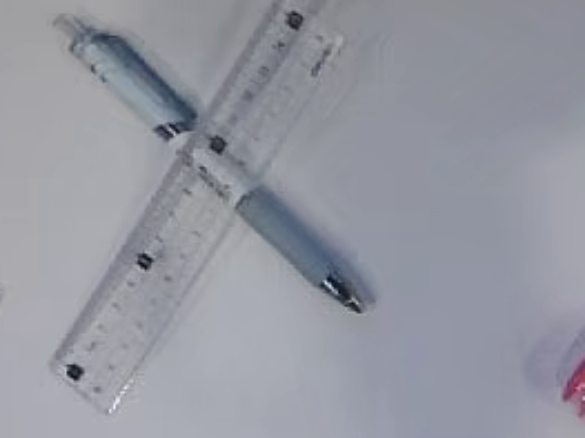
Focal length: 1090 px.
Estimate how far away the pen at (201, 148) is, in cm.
39.3
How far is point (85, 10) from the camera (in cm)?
39.1
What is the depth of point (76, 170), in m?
0.393
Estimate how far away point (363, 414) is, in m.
0.375
